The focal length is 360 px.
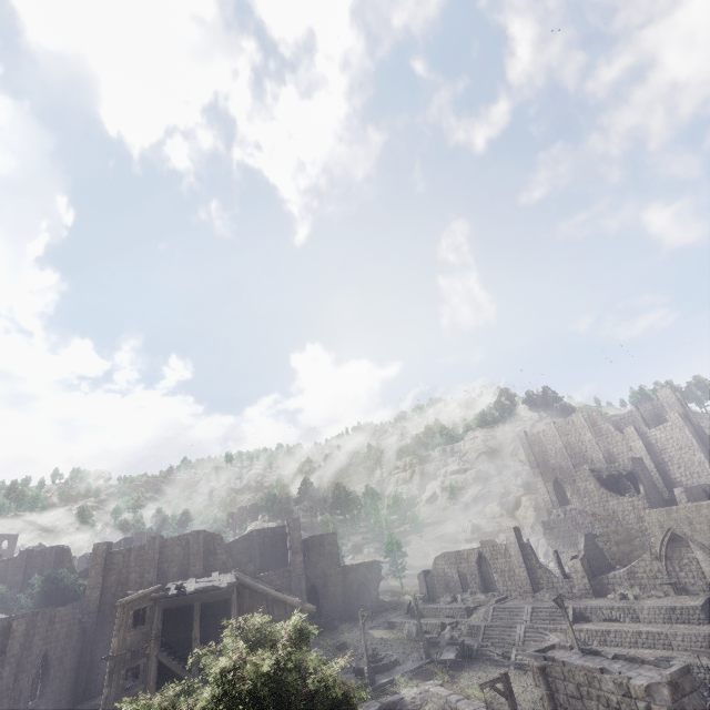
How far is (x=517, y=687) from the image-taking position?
24484 mm

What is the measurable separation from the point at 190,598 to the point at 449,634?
25.5 m

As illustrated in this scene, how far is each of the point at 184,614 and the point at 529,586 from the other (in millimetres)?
31441

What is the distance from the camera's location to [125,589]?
34656mm

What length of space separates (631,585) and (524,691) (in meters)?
13.3

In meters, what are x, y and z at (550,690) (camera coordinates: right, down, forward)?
(8.70, 14.92, 15.78)

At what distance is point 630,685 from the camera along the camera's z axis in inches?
513

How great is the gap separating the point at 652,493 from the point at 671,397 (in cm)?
1616

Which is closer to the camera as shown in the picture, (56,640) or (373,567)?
(56,640)

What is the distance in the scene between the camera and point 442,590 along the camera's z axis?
4297 centimetres

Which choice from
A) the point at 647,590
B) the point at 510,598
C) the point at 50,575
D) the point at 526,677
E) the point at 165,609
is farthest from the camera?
the point at 50,575

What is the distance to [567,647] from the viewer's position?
17.1 meters

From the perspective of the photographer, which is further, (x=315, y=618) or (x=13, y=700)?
(x=315, y=618)

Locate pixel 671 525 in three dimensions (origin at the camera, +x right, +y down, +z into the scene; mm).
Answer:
(24912, 13394, 27922)

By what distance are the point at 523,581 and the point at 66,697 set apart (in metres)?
41.7

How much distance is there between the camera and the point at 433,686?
2472 centimetres

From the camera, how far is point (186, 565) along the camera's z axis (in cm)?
3619

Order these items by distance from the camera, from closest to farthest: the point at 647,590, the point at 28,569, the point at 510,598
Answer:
the point at 647,590, the point at 510,598, the point at 28,569

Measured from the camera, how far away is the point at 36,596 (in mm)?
42000

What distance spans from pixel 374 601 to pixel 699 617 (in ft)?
119

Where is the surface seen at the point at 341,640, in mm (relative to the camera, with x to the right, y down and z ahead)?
(-1503, 30955, 38469)

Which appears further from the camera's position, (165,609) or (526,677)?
(526,677)

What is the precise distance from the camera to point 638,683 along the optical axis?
12836 millimetres
